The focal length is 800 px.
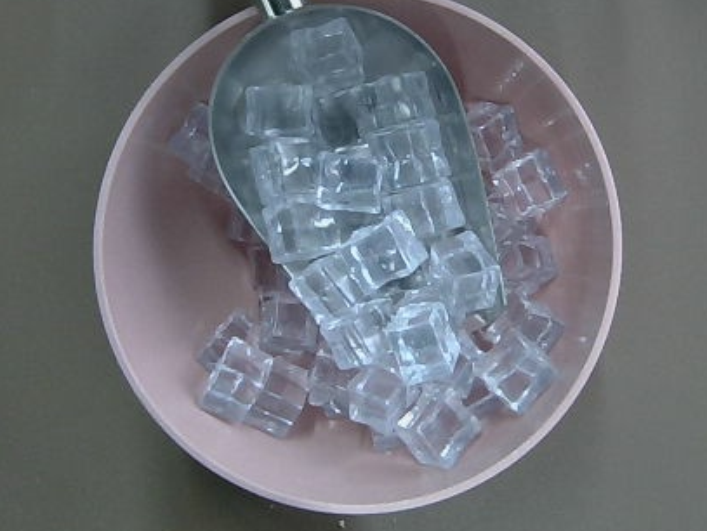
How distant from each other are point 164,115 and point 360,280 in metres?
0.10

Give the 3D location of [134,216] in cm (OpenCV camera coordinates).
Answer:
(-8.7, -2.0, 32.9)

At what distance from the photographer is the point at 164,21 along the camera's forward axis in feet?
1.35

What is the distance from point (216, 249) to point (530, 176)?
0.15 meters

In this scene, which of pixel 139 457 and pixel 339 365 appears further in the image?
pixel 139 457

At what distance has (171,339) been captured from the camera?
0.34 m

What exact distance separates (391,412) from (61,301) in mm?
190

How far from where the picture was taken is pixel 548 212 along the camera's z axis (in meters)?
0.34

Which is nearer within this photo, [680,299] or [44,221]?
[680,299]

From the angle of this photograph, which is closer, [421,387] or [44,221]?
[421,387]

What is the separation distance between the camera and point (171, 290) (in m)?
0.35

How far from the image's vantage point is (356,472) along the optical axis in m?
0.33

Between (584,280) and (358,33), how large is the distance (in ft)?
0.44

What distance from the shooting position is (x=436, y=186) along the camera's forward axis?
307 millimetres

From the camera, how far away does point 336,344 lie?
32.0 cm

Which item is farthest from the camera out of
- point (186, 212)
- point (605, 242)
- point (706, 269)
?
point (706, 269)

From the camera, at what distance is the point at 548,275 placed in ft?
1.14

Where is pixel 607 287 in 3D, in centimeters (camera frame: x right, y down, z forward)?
(9.5, 0.8, 29.7)

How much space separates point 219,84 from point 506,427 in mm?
172

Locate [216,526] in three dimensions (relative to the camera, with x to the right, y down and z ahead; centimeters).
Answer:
(-6.6, 12.6, 40.6)

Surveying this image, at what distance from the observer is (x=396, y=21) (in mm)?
286

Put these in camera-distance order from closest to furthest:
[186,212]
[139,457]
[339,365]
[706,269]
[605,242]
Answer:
1. [605,242]
2. [339,365]
3. [186,212]
4. [706,269]
5. [139,457]

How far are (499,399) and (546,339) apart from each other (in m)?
0.03
